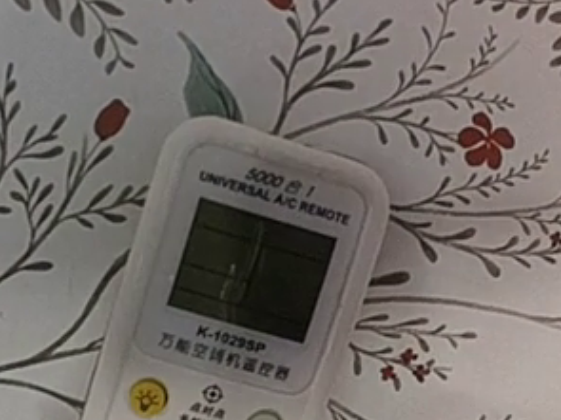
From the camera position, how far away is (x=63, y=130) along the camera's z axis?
14.6 cm

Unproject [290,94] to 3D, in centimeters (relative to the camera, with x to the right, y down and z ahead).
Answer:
(0.2, -2.7, 15.2)

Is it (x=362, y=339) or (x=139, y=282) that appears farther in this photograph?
(x=362, y=339)

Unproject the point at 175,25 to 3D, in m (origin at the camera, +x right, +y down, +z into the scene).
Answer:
(-0.024, -0.044, 0.148)

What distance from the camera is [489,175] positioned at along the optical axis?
0.159 metres

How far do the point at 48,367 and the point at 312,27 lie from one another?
0.105m

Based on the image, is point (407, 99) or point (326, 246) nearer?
point (326, 246)

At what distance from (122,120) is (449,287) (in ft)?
0.295

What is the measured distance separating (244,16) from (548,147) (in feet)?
0.280

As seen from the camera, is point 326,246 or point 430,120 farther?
point 430,120

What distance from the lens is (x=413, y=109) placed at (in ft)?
0.512

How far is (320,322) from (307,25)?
70mm

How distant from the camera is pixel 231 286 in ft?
0.422

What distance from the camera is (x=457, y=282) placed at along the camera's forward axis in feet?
0.522

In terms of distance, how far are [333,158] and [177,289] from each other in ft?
0.135

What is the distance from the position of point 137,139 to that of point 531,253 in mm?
104

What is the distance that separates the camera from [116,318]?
4.97 inches

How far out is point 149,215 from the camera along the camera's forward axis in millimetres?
127

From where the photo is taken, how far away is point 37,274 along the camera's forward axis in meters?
0.146

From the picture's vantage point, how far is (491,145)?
6.26 inches

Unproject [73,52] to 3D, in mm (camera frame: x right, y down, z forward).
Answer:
(-49, -38, 146)
